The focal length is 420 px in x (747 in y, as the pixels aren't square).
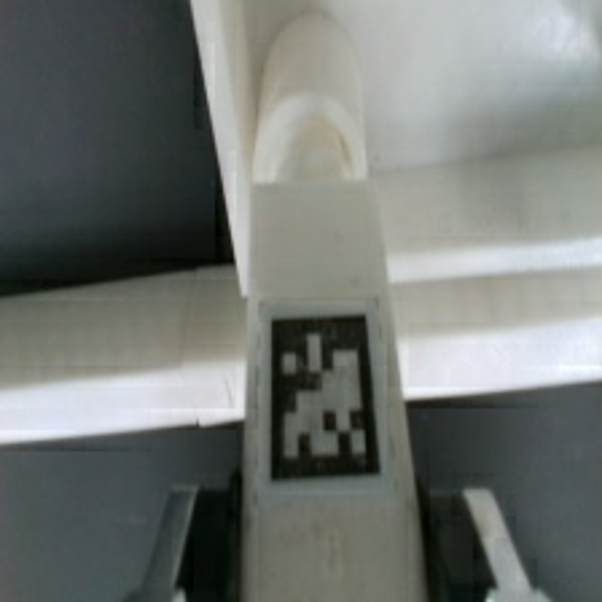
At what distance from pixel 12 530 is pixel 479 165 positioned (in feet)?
1.02

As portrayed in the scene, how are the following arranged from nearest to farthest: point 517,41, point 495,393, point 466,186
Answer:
point 517,41 → point 466,186 → point 495,393

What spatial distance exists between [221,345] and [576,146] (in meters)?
0.13

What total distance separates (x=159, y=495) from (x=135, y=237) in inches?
4.83

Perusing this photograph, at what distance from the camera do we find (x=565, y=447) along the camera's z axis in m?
0.22

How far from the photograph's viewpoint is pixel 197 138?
149 mm

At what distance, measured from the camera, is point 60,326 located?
0.17m

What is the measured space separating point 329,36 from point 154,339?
9.2 centimetres

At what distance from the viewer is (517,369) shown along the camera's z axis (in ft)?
0.50

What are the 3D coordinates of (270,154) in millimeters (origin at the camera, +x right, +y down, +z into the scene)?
(-9, -20, 107)

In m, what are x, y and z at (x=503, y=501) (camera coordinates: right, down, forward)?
(0.116, 0.067, 0.248)

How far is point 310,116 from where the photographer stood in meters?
0.10

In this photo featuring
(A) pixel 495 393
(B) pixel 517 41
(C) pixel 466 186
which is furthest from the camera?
(A) pixel 495 393

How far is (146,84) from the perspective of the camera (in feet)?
0.46

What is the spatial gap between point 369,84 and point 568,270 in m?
0.07

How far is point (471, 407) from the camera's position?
21.2 centimetres

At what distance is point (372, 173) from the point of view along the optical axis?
5.94 inches

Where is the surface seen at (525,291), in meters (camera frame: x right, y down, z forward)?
(0.071, -0.001, 0.138)

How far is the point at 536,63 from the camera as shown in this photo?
0.13 metres

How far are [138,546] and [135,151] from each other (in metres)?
0.19

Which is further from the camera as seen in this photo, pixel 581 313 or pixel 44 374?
pixel 44 374

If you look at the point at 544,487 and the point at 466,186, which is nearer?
the point at 466,186
